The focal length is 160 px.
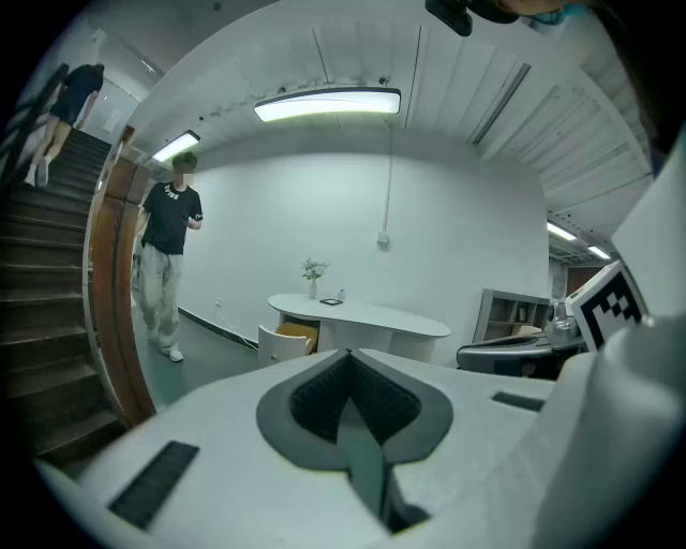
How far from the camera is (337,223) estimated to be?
1429 millimetres

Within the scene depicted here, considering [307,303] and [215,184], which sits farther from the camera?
[215,184]

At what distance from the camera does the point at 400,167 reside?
4.423 ft

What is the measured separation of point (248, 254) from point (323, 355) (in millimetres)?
1818

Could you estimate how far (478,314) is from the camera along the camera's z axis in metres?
1.212

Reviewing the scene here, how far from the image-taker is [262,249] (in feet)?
5.081

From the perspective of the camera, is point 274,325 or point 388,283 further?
point 274,325

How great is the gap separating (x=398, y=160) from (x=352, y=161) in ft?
1.485

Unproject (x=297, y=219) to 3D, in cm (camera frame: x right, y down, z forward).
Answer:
(-46.4, -51.1, 149.2)

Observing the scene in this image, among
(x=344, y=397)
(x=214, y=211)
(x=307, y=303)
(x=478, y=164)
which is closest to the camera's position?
(x=344, y=397)

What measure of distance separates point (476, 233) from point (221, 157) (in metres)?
3.359

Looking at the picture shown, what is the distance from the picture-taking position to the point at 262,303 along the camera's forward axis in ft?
5.041

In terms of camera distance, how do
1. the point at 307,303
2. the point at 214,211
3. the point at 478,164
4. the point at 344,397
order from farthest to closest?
the point at 214,211 → the point at 478,164 → the point at 307,303 → the point at 344,397

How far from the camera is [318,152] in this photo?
1.485 metres

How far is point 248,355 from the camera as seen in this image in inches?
56.08

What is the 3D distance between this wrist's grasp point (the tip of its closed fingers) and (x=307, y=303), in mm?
1005

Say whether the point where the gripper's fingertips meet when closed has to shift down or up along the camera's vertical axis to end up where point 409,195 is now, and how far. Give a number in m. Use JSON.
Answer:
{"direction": "up", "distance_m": 0.745}

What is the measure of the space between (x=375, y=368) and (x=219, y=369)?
1.720 meters

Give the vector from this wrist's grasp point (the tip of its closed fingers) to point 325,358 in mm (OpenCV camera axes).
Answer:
(-21, 1, -16)

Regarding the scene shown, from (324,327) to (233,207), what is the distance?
1788 mm

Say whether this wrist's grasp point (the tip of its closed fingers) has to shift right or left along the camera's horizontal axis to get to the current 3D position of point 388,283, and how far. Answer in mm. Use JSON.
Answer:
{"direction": "right", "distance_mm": 359}

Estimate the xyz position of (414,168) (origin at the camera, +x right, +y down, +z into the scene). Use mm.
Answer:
(658, -986, 1327)

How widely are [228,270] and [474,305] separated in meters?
2.550

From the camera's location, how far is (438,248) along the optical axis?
128.4cm

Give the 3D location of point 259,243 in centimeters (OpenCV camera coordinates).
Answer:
(-88.8, -29.1, 155.6)

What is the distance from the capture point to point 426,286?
1297 millimetres
